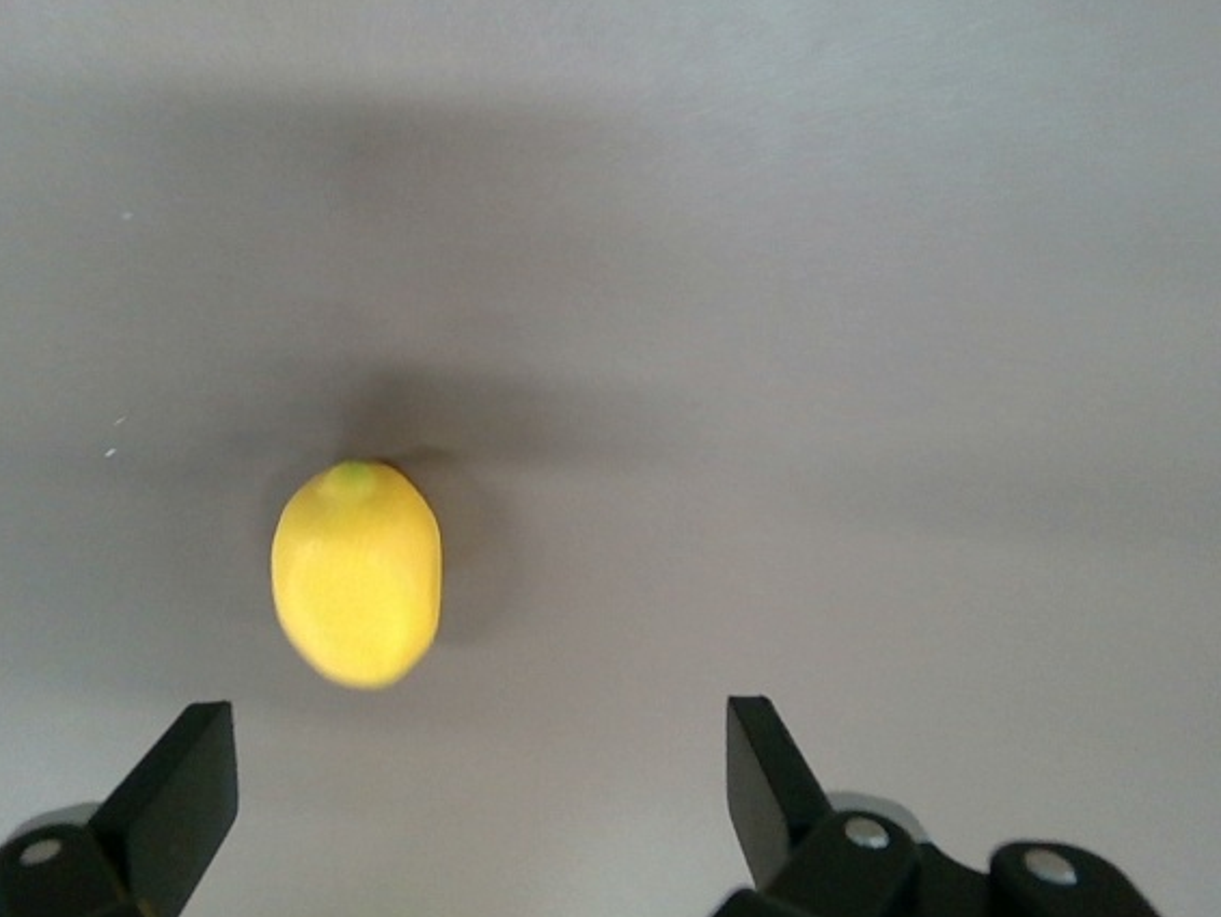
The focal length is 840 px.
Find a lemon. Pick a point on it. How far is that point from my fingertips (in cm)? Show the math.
Where the fingertips would meet: at (481, 713), depth ≈ 16.4 cm
Lemon: at (354, 546), depth ≈ 29.9 cm
Forward = object depth - fingertip depth = 29.9 - 16.4 = 13.5 cm
Right of the fingertips ≈ -5.4 cm
Down from the fingertips ≈ -1.0 cm
Total distance = √(forward² + right² + down²) = √(13.5² + (-5.4)² + (-1.0)²) = 14.6 cm
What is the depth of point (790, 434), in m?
0.319
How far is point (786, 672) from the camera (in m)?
0.359
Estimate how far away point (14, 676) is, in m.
0.391
